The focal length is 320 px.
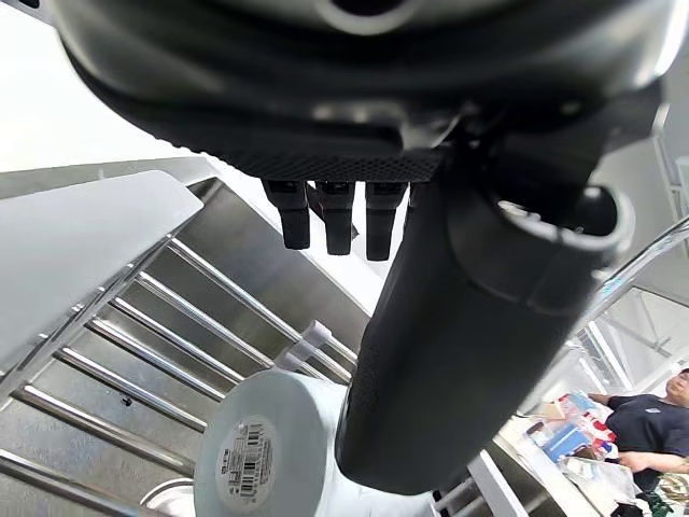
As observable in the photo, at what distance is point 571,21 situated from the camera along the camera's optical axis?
1.36 inches

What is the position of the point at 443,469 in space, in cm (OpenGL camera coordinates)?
(2.0, -4.7, -7.6)

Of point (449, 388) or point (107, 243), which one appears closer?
point (449, 388)

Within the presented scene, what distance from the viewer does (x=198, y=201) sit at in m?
0.213

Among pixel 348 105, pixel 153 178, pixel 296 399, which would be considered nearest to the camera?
pixel 348 105

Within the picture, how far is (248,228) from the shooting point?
332 mm

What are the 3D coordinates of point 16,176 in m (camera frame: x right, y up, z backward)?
(-0.115, 0.033, -0.105)

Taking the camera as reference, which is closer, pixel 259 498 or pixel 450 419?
pixel 450 419

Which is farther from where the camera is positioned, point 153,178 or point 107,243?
point 153,178

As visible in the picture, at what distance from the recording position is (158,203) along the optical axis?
0.164 meters

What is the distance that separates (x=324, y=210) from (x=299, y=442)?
0.099m

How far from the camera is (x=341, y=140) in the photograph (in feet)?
0.165

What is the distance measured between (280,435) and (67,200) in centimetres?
11.7

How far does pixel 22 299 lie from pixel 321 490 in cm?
11.1

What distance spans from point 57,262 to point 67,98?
0.159 metres

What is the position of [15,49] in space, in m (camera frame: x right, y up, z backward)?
(-0.192, 0.126, -0.169)

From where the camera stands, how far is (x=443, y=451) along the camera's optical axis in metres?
0.072

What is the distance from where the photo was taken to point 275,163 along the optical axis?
62 mm

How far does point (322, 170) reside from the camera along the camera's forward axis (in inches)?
2.60

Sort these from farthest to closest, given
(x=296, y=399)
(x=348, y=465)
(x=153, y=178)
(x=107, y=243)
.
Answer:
(x=153, y=178) > (x=296, y=399) > (x=107, y=243) > (x=348, y=465)

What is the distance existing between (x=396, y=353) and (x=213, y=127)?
5.1 cm

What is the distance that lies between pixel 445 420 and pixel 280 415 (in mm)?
94

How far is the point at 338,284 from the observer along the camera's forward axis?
38.1 centimetres
